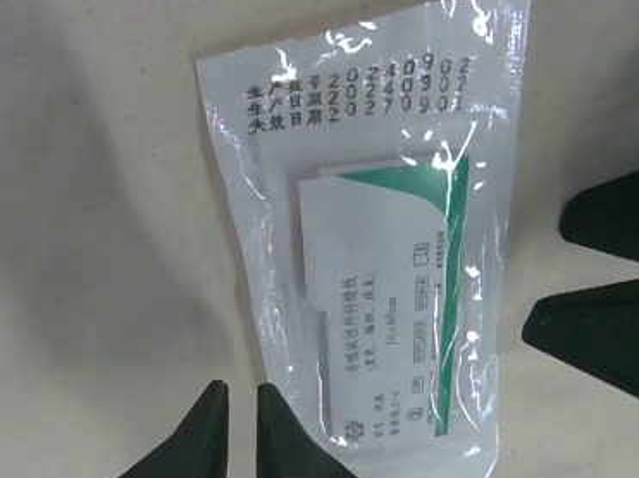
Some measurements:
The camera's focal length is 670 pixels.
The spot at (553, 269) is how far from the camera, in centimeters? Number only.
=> 16.8
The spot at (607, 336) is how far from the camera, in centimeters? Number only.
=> 13.4
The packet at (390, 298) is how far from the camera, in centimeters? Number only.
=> 15.7
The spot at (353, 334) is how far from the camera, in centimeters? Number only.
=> 16.0
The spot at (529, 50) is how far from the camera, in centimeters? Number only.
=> 14.0
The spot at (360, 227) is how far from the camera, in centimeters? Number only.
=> 14.6
